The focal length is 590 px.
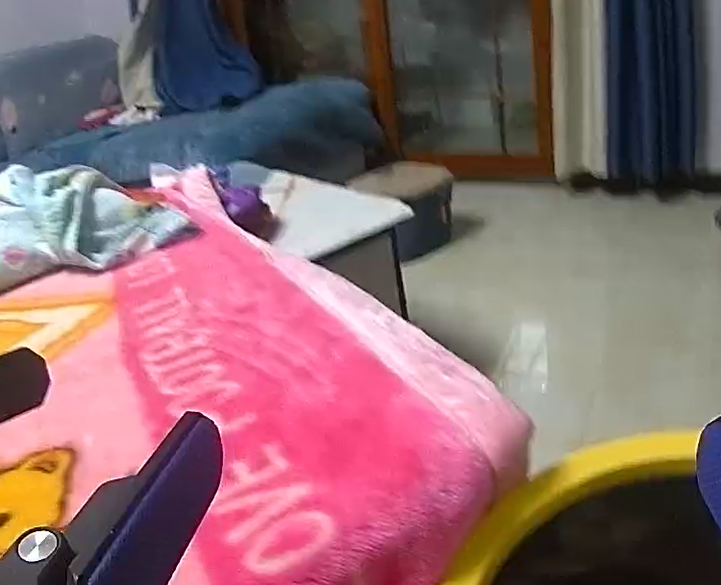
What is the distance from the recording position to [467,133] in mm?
2609

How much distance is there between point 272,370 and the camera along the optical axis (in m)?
0.41

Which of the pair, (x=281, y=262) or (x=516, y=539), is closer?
(x=516, y=539)

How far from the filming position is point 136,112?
249.5 centimetres

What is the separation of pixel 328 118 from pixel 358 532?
215.7cm

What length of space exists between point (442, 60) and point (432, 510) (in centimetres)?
252.3

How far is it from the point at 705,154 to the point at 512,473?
6.737 feet

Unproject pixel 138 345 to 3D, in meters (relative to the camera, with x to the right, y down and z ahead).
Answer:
(-0.184, 0.045, 0.464)

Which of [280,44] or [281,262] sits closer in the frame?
[281,262]

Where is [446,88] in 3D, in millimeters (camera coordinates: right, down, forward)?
(376, -928, 2559)

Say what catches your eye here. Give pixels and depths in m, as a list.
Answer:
- pink blanket (292, 398): 0.370 m

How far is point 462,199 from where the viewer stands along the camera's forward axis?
2299mm

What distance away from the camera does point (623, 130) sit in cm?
189.4

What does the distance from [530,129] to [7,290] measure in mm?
2258

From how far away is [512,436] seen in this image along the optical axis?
1.039 ft

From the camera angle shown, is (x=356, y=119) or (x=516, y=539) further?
(x=356, y=119)

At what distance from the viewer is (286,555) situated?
257 millimetres

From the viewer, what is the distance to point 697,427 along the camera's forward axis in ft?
3.24
